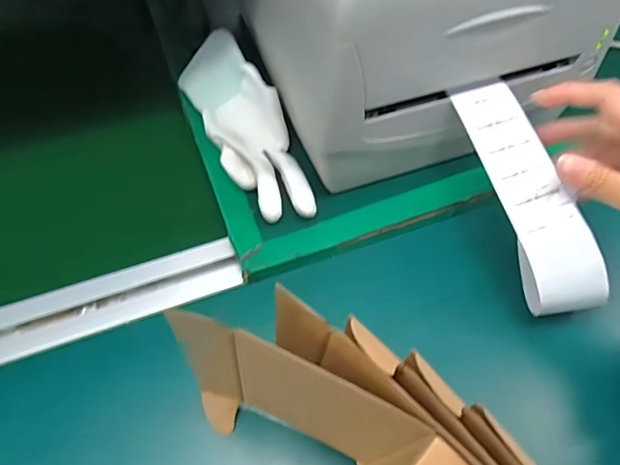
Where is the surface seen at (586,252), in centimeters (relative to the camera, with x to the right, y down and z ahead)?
(16.7, 1.2, 28.9)

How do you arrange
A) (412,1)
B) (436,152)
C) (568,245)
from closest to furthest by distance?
(412,1) < (568,245) < (436,152)

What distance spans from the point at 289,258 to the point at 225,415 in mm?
108

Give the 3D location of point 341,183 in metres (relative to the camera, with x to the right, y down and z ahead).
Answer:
(0.023, -0.035, 0.342)

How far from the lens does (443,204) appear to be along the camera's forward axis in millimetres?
353

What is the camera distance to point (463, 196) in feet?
1.151

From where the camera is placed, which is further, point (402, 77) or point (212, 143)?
point (212, 143)

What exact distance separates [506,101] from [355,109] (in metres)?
0.105

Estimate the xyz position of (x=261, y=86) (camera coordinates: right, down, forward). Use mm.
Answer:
(-36, -108, 354)

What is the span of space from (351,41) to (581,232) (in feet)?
0.584

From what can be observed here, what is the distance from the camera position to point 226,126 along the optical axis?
372 millimetres

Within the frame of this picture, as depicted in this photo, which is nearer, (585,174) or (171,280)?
(585,174)

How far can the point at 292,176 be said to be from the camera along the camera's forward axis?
1.137 ft

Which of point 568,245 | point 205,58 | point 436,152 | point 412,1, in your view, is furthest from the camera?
point 205,58

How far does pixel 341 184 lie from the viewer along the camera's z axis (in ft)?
1.124

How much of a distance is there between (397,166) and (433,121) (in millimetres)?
42

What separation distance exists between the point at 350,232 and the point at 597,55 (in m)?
0.208

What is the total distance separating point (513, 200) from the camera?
29.3 cm

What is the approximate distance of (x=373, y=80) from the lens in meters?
0.276

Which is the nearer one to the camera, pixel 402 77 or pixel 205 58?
pixel 402 77

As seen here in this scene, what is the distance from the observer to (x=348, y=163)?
333 millimetres

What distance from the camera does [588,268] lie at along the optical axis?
0.290 meters

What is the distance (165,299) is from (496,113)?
10.35 inches
